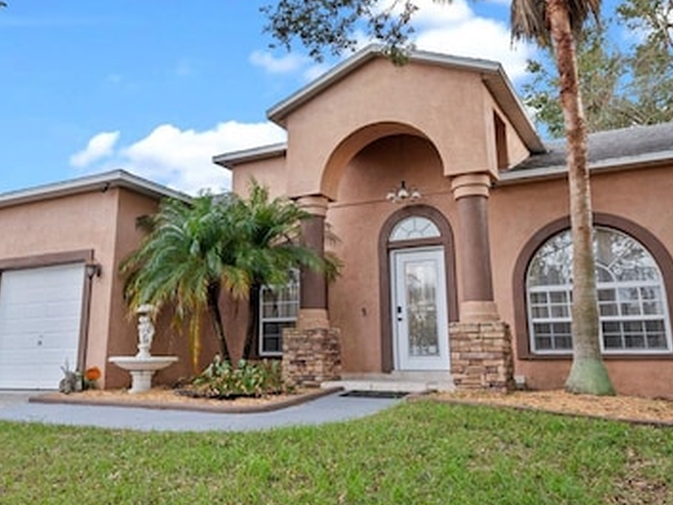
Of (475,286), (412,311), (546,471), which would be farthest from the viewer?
(412,311)

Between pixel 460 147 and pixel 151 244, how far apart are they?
5.57 metres

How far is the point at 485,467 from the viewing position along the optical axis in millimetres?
5647

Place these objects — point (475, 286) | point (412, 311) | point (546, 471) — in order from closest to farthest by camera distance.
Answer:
point (546, 471) → point (475, 286) → point (412, 311)

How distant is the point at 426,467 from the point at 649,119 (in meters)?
15.1

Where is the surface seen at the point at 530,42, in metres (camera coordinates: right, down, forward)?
(3.22, -3.54, 10.49)

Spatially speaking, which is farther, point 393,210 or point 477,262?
point 393,210

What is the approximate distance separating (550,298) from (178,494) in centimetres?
818

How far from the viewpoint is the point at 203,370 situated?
12188 mm

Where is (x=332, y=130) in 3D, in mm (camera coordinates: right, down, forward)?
(-101, -2342, 11675)

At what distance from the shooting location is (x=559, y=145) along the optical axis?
14.1 m

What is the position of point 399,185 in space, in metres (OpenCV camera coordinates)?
(1.23, -1.38, 12.65)

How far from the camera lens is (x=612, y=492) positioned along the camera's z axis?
535 centimetres

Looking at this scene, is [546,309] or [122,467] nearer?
[122,467]

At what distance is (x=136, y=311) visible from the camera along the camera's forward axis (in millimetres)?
10540

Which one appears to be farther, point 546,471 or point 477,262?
point 477,262

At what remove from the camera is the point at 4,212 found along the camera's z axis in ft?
40.8

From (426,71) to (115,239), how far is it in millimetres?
6446

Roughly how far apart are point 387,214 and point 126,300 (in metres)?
5.37

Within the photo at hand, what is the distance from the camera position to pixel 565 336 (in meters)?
11.3

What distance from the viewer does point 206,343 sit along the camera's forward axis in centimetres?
1257

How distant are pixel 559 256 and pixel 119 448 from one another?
8.20 meters

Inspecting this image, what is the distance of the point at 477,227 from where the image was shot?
34.5 ft
